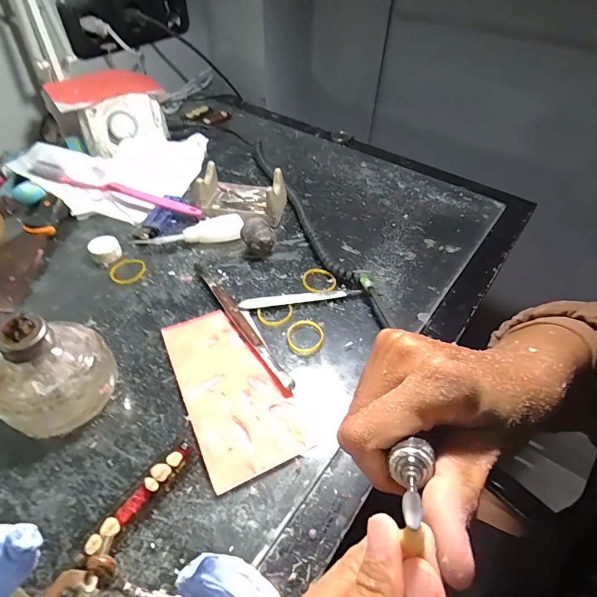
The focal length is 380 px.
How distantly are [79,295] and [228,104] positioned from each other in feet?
1.586

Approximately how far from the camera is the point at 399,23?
0.667m

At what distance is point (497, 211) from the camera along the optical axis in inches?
18.44

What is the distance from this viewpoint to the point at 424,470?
0.442 feet

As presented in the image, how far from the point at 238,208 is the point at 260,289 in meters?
0.124

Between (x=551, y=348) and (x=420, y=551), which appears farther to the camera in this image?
(x=551, y=348)

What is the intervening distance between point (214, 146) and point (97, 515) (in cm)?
48.8

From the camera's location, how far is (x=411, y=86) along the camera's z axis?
0.821 meters

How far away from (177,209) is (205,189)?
0.129 ft

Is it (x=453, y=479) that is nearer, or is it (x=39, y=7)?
(x=453, y=479)

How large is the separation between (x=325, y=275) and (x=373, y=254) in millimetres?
65

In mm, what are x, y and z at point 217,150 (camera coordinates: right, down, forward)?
(-120, -219, 559)

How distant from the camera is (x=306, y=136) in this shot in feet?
1.979

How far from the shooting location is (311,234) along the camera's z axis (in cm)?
41.3

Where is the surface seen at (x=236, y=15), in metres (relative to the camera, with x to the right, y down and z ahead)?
(-0.108, -0.496, 0.663)

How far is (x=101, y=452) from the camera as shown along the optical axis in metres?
0.260

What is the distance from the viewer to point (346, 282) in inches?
14.70

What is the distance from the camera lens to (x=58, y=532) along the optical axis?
0.749 ft

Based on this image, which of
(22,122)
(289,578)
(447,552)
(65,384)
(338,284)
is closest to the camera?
(447,552)

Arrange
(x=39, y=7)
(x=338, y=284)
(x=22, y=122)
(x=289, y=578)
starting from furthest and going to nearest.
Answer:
1. (x=22, y=122)
2. (x=39, y=7)
3. (x=338, y=284)
4. (x=289, y=578)

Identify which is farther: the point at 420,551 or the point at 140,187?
the point at 140,187

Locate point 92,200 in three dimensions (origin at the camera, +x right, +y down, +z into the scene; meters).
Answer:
(-0.239, -0.114, 0.440)

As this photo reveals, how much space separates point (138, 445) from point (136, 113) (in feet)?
1.377
